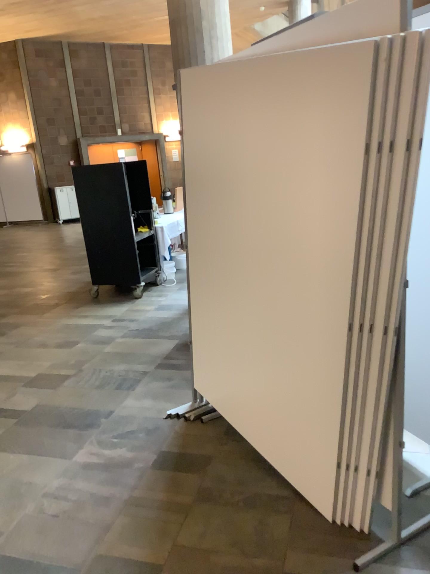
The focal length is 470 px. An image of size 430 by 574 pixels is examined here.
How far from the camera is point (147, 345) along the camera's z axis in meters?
4.05

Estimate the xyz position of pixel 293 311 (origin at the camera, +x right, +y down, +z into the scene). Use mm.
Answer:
(313, 106, 1916)

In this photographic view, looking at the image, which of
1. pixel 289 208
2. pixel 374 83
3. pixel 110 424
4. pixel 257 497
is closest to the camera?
pixel 374 83

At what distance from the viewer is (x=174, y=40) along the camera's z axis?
414 cm

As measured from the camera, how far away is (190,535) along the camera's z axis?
197cm

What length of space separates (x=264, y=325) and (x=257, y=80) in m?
1.00

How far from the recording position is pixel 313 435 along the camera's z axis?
1959 mm

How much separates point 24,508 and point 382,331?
1.82 metres

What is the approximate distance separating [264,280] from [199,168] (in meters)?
0.67

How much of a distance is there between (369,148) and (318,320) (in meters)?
0.66

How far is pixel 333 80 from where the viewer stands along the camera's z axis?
1.49 m

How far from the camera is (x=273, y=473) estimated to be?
2.29 metres

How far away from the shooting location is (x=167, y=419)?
2854 mm

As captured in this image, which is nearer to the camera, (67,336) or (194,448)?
(194,448)

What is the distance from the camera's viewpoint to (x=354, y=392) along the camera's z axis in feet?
5.72

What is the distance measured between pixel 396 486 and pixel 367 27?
1608 millimetres

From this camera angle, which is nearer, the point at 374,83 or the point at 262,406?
the point at 374,83

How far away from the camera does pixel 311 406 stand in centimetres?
194

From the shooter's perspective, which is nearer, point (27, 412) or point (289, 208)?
point (289, 208)

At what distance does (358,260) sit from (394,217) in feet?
0.61

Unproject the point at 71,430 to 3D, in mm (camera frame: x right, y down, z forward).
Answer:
(-864, 869, 2844)

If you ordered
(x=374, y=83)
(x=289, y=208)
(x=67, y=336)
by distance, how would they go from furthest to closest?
(x=67, y=336)
(x=289, y=208)
(x=374, y=83)

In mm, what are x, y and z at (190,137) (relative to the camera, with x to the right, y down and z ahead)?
(-124, -719, 2301)
